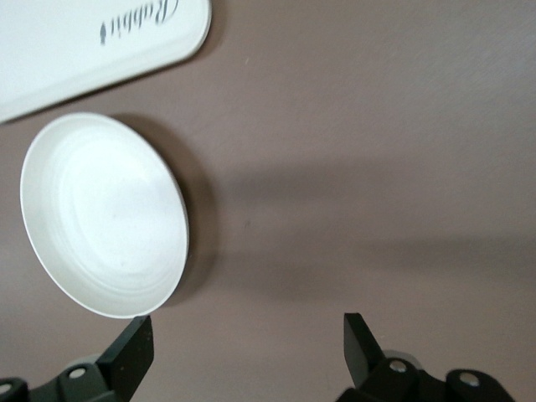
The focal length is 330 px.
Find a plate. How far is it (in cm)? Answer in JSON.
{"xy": [100, 213], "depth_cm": 33.0}
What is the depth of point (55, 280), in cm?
34.8
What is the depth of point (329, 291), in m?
0.26
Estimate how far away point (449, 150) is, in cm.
21.2
